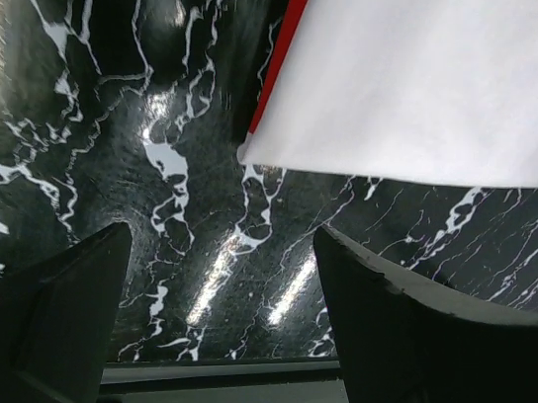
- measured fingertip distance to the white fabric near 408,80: 4.1 in
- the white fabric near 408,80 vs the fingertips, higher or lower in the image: higher
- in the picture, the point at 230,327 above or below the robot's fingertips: below
